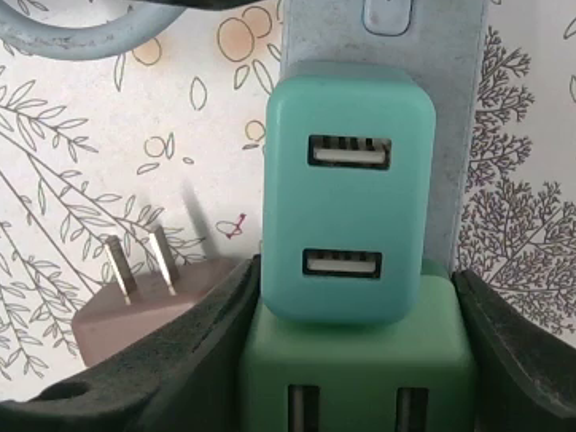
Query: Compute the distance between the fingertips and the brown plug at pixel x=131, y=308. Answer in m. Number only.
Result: 0.06
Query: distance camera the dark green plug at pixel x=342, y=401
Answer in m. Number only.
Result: 0.10
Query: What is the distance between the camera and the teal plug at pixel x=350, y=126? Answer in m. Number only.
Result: 0.09
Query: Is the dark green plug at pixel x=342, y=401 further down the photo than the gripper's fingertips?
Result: yes
